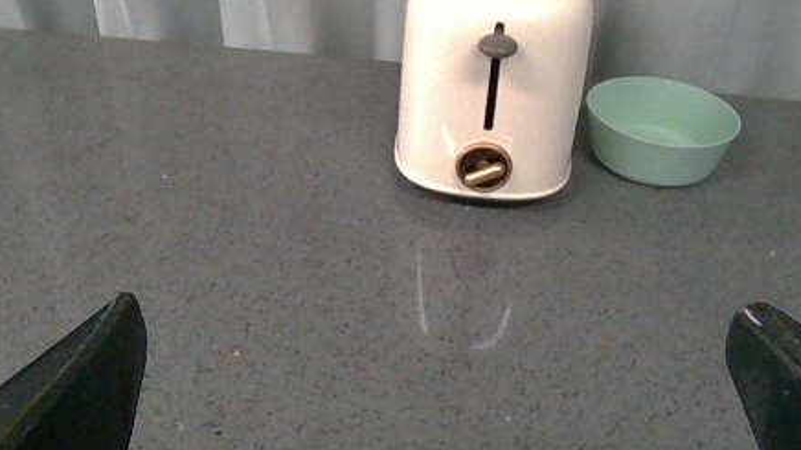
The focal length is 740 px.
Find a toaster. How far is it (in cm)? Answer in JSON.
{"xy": [498, 41], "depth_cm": 45.6}
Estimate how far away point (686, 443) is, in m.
0.372
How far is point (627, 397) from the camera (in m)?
0.399
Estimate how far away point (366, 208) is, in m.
0.548
